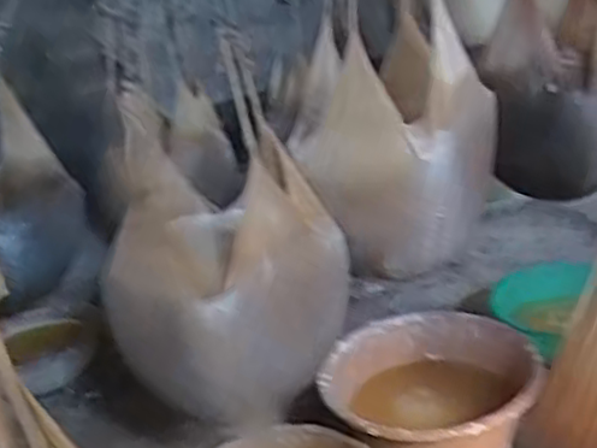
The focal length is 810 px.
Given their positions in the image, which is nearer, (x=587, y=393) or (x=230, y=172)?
(x=587, y=393)

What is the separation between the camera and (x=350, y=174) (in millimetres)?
1554

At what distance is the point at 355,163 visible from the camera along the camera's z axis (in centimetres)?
152.0

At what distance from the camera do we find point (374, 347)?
181.8cm

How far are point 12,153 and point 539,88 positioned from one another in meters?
1.24

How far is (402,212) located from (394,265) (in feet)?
0.87

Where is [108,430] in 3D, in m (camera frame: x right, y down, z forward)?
(-0.423, 0.460, 1.822)

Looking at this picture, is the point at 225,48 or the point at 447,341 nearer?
the point at 225,48

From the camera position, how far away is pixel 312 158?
5.158ft

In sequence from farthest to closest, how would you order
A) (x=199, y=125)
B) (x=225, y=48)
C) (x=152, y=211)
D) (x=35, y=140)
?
(x=199, y=125), (x=35, y=140), (x=152, y=211), (x=225, y=48)

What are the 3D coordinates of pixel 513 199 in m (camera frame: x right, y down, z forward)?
(0.466, -0.054, 1.746)

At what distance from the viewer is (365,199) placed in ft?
5.30

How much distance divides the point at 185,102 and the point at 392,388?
1.00 meters

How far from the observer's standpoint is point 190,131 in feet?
7.41

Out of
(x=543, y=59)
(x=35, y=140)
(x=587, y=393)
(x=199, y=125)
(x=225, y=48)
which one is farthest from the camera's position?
(x=199, y=125)

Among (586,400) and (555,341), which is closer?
(586,400)

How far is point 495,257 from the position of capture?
194.8 centimetres

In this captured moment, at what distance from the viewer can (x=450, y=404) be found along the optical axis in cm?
165.5

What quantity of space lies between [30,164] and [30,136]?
0.09 meters

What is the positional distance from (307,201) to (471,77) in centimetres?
36.2

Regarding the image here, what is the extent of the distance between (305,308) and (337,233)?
5.32 inches

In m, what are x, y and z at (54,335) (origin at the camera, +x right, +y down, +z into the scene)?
(-0.533, 0.244, 1.790)

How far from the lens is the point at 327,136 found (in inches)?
58.31
